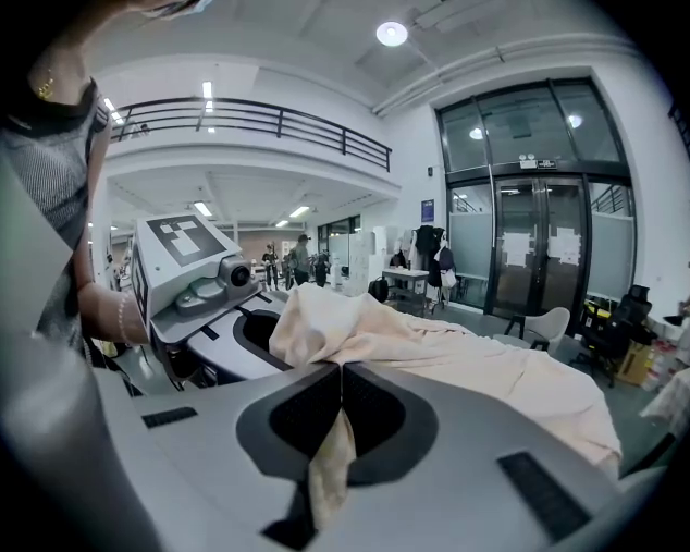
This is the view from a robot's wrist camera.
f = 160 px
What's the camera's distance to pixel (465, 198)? ~8.7 feet.
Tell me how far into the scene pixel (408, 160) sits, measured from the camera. ~10.3 feet.
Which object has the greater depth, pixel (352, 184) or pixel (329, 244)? Pixel (329, 244).
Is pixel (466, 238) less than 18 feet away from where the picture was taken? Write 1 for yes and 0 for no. 1
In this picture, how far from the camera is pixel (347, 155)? ~9.5 feet.
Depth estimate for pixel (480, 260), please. ~8.4 feet.
